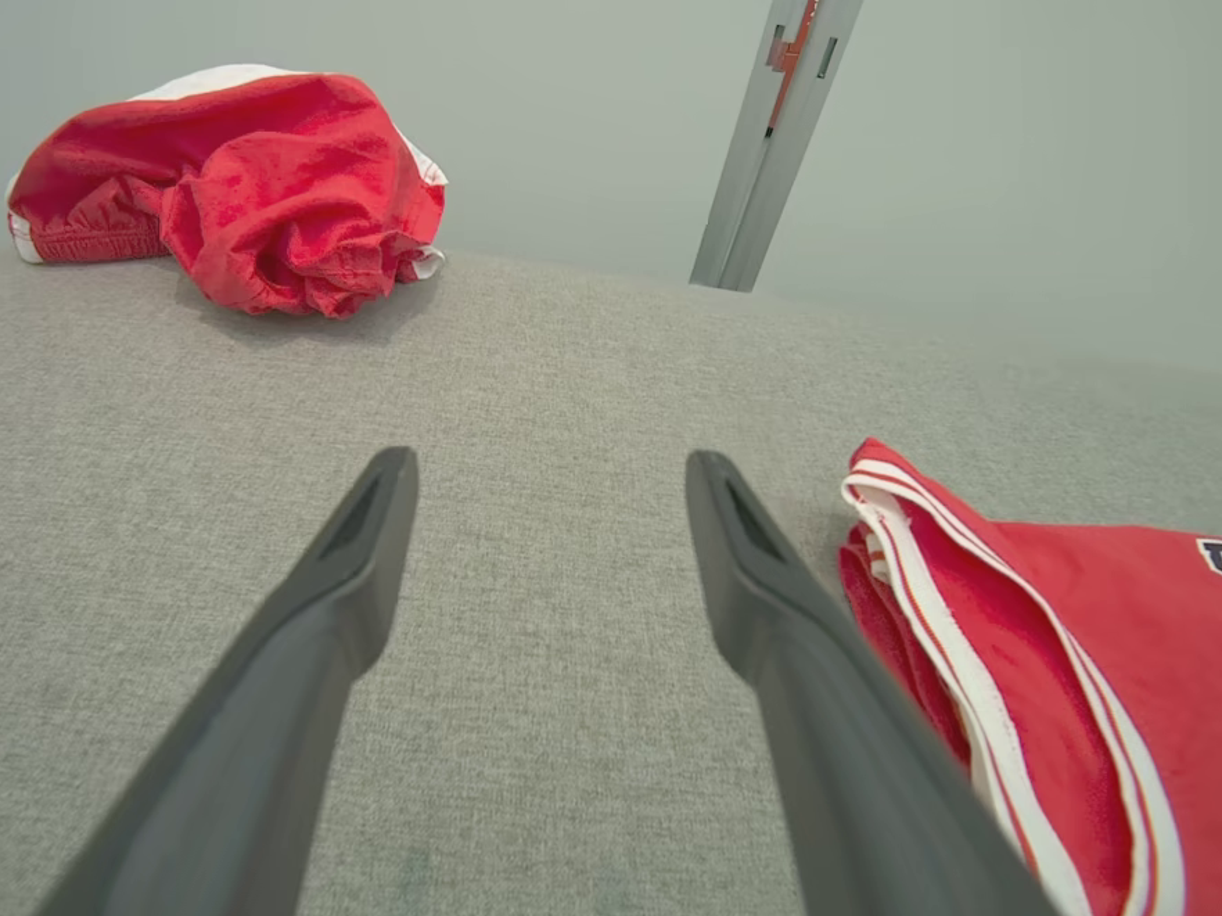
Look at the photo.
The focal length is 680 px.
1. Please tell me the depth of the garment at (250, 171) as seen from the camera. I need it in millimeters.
Depth: 325 mm.
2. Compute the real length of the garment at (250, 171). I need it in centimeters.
It measures roughly 20.8 cm.
